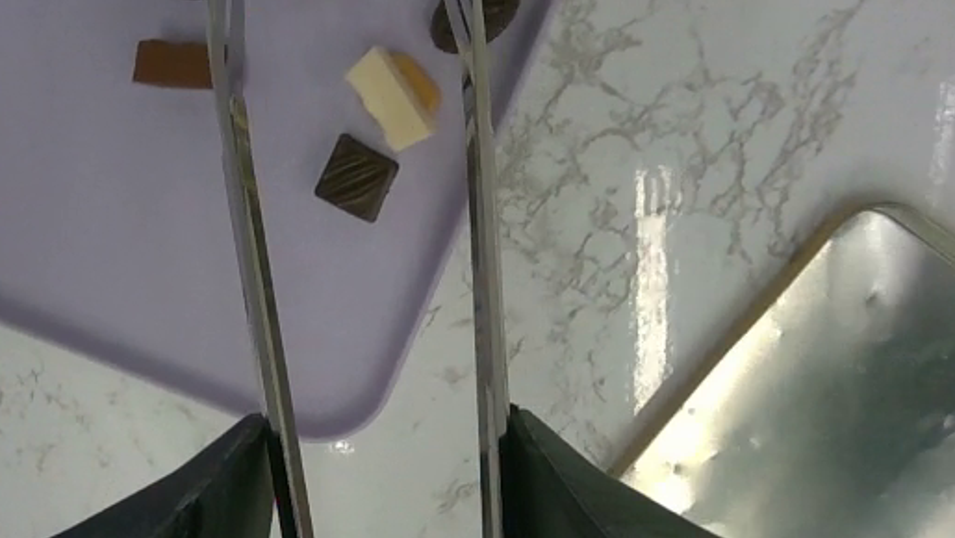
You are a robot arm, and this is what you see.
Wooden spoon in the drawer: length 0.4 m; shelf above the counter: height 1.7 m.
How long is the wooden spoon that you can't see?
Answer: 0.4 m
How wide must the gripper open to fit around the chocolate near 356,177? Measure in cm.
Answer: Around 2.6 centimeters
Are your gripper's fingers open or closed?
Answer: Open, with a gap between them
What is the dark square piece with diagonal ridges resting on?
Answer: It is resting on a light purple tray.
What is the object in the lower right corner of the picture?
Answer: It is a shiny, silver-coloured metal object with a rounded corner, like a tray or pan.
